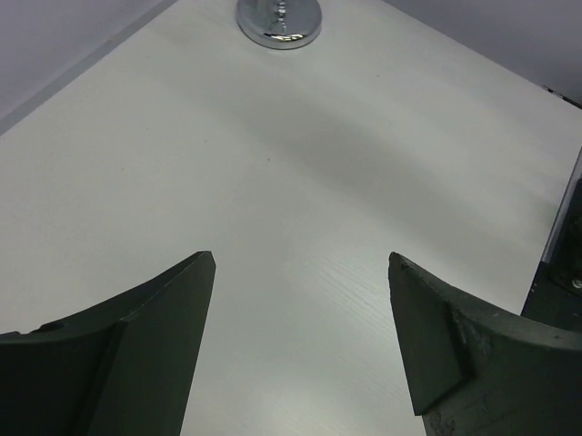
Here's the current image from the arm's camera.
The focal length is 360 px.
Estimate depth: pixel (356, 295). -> ~17.4 in.
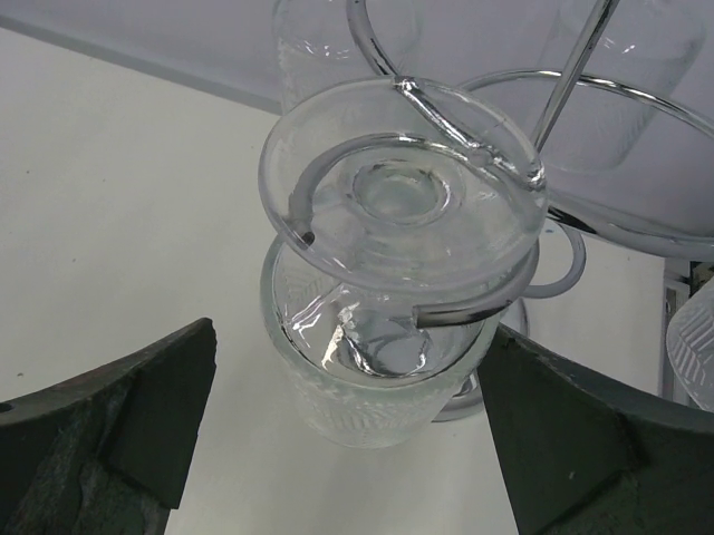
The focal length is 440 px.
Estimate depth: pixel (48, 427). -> ~2.6 in.
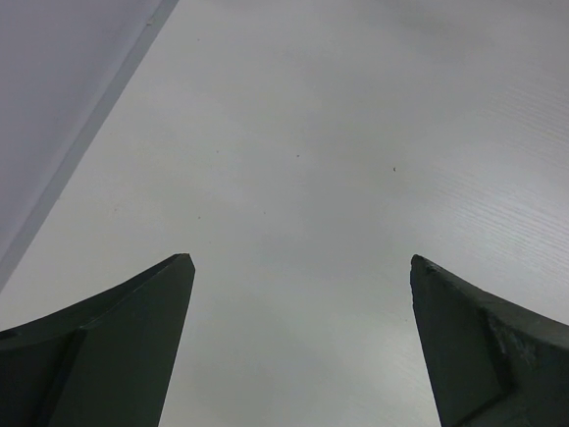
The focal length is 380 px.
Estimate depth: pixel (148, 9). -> ~17.8 in.
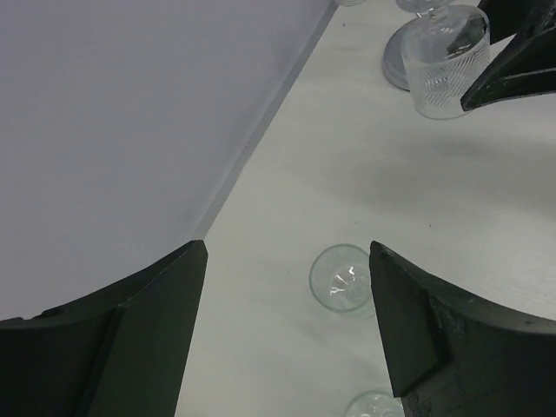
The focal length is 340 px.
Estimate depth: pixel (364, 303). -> ~15.6 in.
